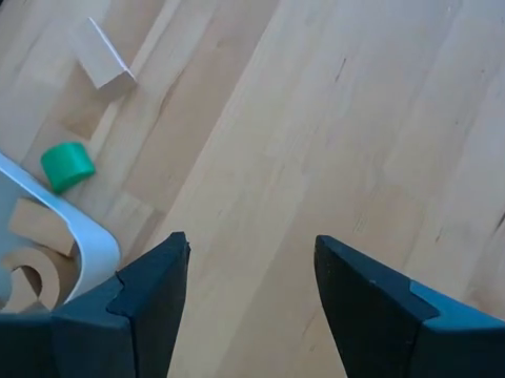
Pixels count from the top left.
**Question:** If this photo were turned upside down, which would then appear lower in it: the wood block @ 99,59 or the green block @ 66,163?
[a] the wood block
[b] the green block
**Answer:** [a]

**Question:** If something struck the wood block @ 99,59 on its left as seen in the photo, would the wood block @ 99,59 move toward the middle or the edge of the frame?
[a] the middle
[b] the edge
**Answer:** [a]

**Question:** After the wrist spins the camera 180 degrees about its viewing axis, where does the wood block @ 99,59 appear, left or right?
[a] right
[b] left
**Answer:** [a]

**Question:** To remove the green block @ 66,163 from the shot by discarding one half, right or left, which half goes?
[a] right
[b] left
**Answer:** [b]

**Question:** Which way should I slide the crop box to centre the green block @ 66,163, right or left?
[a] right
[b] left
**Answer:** [b]

